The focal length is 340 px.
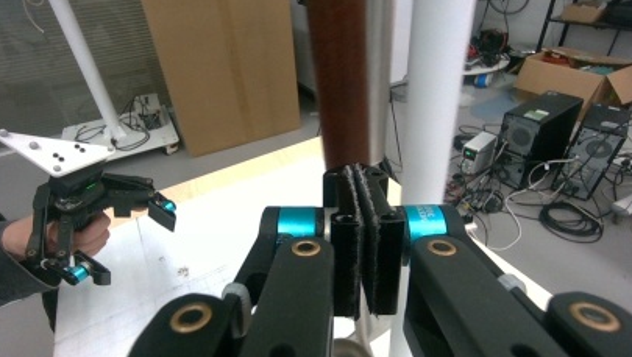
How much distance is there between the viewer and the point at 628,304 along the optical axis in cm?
113.6

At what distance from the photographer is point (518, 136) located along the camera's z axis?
5.081 feet

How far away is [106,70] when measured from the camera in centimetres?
230.1

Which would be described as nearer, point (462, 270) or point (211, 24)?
point (462, 270)

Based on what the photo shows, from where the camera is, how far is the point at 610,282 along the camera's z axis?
1.205 meters

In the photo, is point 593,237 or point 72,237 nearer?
point 72,237

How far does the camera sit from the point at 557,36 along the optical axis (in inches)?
109.15

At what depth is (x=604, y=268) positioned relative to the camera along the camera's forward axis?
1.254 metres

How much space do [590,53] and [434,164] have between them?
10.428 feet

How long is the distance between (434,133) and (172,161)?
2.107m

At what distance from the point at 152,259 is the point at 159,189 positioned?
4.580 ft

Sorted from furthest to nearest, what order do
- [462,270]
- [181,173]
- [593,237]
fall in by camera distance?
[181,173] → [593,237] → [462,270]

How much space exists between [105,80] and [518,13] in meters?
3.343

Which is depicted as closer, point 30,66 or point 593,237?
point 593,237

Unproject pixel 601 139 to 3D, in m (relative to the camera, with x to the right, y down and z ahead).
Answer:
(1.191, -0.163, 1.400)

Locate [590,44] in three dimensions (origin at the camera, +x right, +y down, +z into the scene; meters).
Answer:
(2.126, -1.039, 2.603)

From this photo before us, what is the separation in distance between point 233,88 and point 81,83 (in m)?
1.176

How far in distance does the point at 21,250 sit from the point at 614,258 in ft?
5.740

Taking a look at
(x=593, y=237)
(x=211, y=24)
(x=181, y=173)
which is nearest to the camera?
(x=593, y=237)

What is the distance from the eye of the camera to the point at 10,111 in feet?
7.170

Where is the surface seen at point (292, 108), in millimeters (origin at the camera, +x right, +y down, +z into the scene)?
(-153, -460, 2229)

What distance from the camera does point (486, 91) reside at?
8.953ft

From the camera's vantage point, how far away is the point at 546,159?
1.620m
